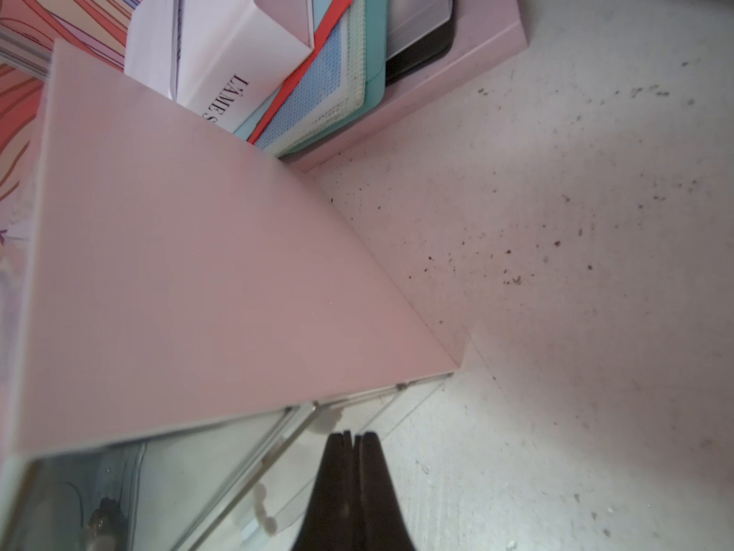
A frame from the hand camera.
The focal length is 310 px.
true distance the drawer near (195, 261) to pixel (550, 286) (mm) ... 135
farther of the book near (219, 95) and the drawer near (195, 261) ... book
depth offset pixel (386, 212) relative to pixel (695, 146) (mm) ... 77
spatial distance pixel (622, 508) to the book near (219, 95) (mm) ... 293
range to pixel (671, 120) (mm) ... 116
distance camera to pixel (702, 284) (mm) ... 106
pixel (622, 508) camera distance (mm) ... 110
